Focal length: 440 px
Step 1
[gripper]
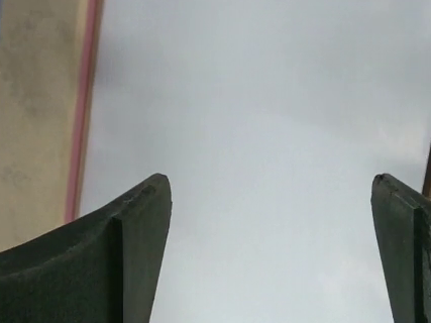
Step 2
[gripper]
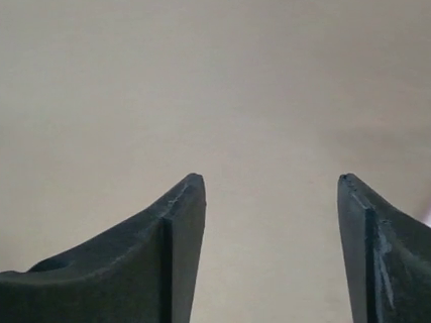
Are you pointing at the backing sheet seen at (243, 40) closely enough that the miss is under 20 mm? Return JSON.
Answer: {"answer": false}
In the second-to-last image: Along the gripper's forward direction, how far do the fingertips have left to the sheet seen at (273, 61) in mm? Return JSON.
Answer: {"answer_mm": 133}
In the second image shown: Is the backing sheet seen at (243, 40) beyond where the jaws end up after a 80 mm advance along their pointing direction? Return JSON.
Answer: {"answer": true}
